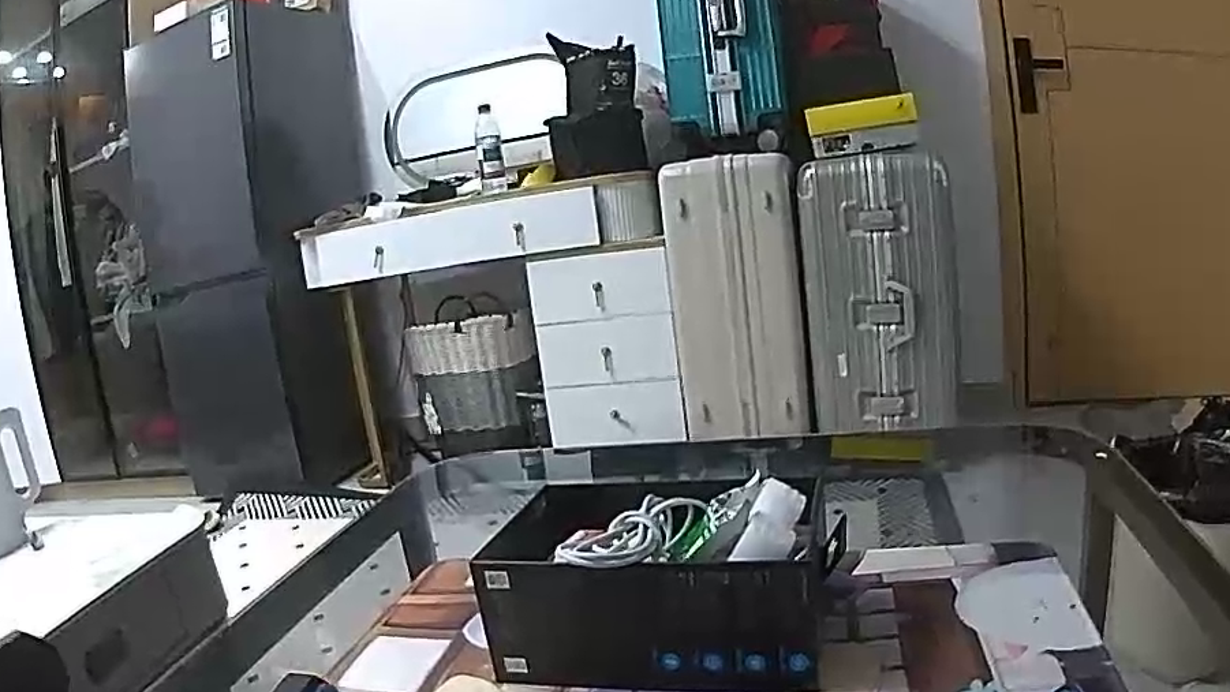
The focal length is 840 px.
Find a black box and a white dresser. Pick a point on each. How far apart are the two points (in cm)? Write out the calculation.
Black box: at (668, 625), depth: about 40.6 cm
White dresser: at (599, 305), depth: about 195.7 cm
Difference across the image: about 48.6 cm
Depth difference = 195.7 - 40.6 = 155.1 cm
Straight-line distance = sqrt(difference across the image^2 + depth difference^2) = sqrt(48.6^2 + 155.1^2) = 162.5 cm
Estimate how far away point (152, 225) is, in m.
2.028
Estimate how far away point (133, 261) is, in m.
2.172
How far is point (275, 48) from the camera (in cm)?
194.8
